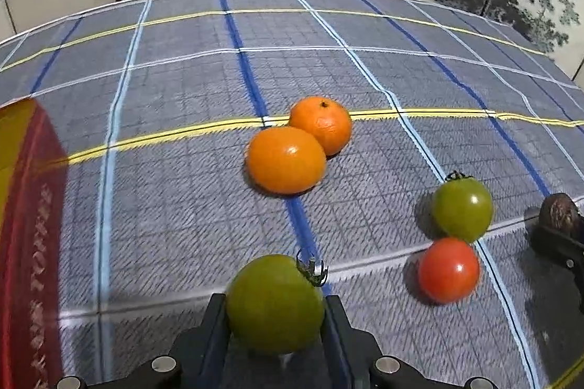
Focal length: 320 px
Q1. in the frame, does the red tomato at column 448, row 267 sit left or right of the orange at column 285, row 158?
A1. right

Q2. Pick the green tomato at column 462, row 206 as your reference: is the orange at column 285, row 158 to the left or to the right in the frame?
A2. left

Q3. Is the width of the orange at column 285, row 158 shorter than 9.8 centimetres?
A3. yep

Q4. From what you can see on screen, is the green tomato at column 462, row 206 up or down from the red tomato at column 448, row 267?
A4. up

